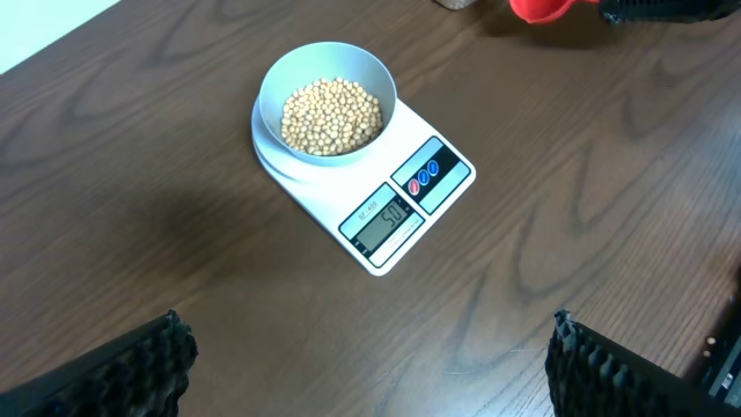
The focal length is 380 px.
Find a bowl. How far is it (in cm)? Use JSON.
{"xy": [325, 59], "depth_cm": 35.4}
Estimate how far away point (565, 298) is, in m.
0.362
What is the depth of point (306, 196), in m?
0.360
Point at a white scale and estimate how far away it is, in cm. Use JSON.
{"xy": [376, 200], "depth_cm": 36.5}
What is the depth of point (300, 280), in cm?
35.7
